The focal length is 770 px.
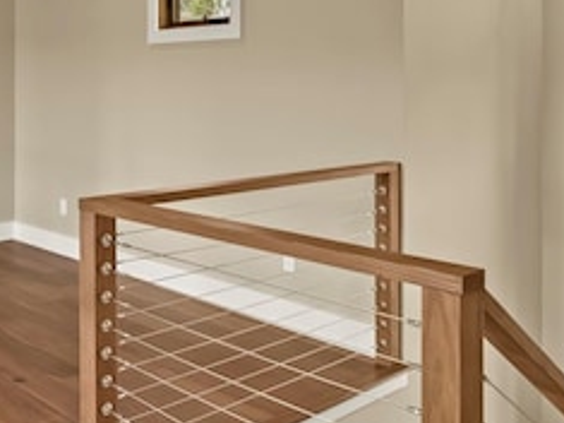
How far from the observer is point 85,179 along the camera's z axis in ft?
18.2

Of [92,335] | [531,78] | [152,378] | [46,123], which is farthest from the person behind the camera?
[46,123]

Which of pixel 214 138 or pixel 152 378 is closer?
pixel 152 378

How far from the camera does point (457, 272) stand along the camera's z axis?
1606 millimetres

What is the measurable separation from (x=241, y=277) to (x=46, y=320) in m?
1.13

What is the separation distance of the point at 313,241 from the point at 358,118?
2.10 metres

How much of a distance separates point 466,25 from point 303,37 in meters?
0.89

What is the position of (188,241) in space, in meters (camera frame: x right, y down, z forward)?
(-0.60, 0.18, 4.85)

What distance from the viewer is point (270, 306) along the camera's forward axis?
4.43 m

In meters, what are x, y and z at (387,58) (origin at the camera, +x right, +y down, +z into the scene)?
(0.51, -0.76, 3.80)

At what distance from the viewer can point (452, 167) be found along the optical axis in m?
4.21

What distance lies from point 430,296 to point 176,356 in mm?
2237

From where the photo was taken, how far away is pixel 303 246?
194cm

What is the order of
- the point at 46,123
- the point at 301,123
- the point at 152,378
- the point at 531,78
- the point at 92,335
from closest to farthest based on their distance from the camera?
the point at 92,335 → the point at 152,378 → the point at 301,123 → the point at 531,78 → the point at 46,123

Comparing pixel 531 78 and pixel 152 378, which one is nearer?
pixel 152 378

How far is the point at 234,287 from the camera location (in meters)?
4.58

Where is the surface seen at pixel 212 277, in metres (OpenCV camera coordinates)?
(-0.44, 0.39, 4.74)

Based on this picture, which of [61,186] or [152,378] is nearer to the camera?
[152,378]

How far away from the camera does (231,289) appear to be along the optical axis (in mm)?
4589

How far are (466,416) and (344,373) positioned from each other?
2181 mm

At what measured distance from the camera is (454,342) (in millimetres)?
1625

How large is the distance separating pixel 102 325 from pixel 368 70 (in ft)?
6.65

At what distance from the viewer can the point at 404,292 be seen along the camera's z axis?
402cm
